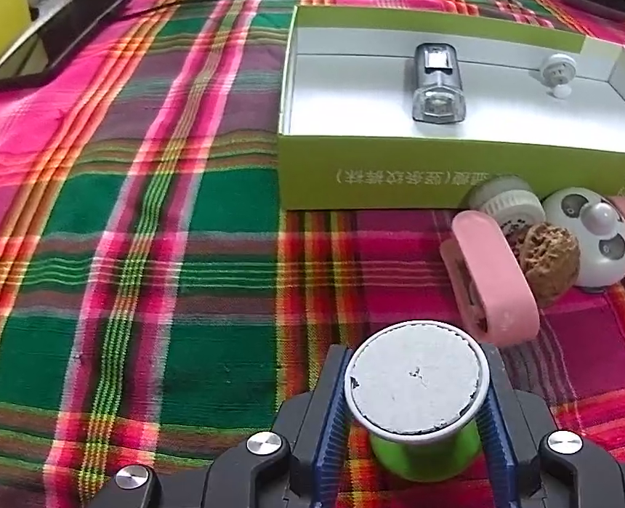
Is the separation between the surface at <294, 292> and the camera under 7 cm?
no
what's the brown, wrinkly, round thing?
it looks like a walnut
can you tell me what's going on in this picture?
a gripper is holding a green object with a flat, worn white top over a colorful plaid cloth, with an open box and a few small items nearby.
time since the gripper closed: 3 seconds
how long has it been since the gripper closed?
it's been 3 seconds since the gripper closed.
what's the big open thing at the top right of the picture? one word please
box
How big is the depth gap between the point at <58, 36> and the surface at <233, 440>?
by 17.6 cm
